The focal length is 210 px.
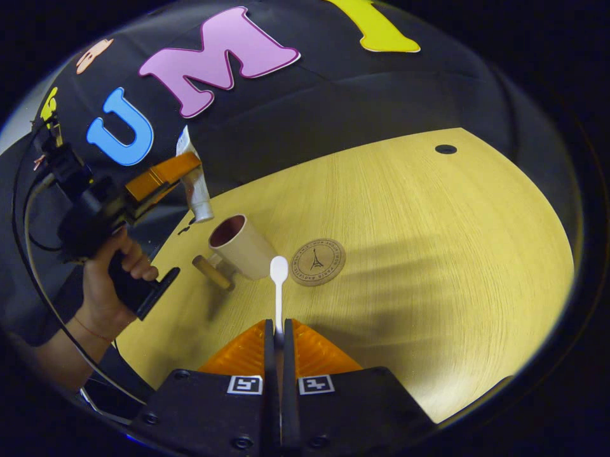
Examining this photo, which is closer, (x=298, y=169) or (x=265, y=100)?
(x=265, y=100)

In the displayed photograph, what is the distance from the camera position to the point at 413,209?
11.75 inches

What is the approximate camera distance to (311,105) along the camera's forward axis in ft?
1.449

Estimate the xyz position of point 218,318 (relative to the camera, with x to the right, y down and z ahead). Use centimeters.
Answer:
(-14.4, 17.9, 29.8)

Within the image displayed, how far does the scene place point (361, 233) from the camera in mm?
315

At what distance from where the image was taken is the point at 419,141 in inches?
17.30

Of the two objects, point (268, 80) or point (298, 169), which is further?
point (298, 169)

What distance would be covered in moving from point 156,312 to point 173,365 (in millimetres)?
206

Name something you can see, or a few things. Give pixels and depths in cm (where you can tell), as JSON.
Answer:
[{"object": "table", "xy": [434, 254], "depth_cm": 22.8}, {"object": "tube", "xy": [194, 184], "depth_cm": 24.4}, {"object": "toothbrush", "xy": [278, 289]}]

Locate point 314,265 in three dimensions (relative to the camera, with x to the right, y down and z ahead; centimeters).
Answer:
(1.6, 6.3, 30.3)

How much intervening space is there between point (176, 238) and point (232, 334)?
542 millimetres

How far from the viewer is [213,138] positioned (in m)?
0.509

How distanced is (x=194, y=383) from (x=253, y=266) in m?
0.265

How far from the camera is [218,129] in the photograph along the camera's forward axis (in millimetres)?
486

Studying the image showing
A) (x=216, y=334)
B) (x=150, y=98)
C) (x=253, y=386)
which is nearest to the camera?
(x=253, y=386)

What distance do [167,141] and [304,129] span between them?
1.417ft

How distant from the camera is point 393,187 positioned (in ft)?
1.184

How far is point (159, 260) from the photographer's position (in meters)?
0.573
